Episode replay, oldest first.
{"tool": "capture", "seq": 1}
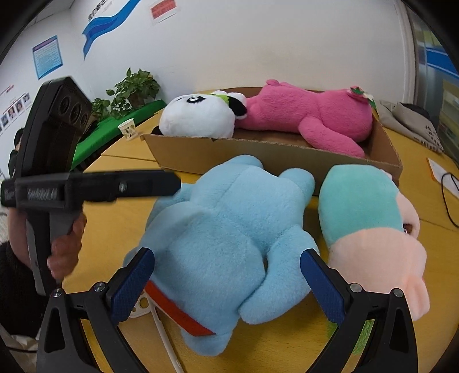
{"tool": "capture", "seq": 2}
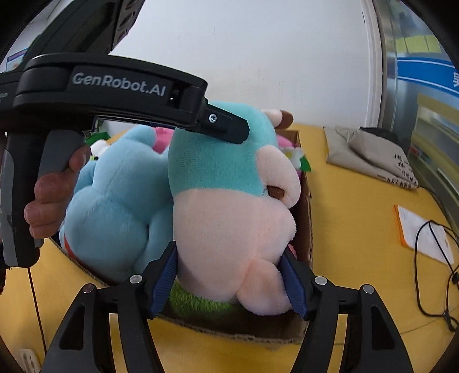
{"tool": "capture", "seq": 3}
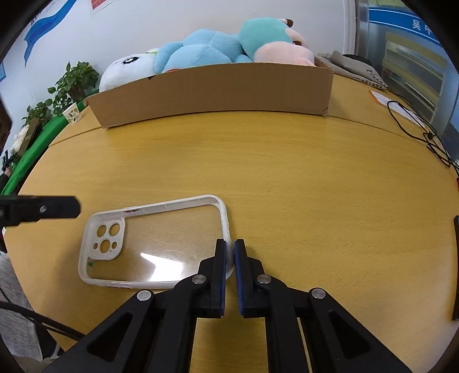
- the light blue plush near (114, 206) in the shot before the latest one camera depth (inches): 6
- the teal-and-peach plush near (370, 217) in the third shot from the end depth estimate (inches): 4
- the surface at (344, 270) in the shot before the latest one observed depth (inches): 7
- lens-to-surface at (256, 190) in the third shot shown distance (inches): 6
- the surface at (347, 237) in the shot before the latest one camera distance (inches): 8
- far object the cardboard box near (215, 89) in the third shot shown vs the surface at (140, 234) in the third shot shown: cardboard box near (215, 89) in the third shot shown
